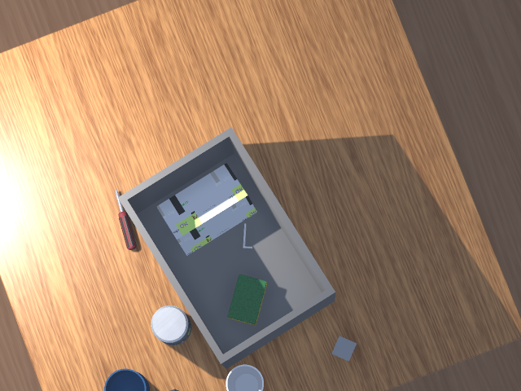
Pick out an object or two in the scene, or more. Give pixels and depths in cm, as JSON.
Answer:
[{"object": "screwdriver", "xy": [126, 226], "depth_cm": 401.6}, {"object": "sponge", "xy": [247, 300], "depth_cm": 396.9}]

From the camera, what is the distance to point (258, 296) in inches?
156.27

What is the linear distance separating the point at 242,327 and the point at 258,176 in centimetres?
35.6

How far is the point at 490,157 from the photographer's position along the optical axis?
15.907ft

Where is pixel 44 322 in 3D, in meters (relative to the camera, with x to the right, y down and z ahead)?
(-0.441, 0.260, 4.015)

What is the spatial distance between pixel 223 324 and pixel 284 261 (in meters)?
0.18

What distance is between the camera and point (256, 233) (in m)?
4.02

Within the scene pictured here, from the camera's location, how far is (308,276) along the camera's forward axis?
4007 millimetres

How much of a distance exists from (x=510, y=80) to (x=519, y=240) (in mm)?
400

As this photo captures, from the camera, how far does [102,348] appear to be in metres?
4.00

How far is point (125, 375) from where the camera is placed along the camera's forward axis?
3.99 m

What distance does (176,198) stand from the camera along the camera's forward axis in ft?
13.04

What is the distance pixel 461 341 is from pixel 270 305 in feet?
1.29

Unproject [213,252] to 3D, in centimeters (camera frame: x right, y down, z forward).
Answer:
(-9.6, 11.7, 402.0)

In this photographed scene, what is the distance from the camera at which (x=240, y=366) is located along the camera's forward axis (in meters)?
3.90
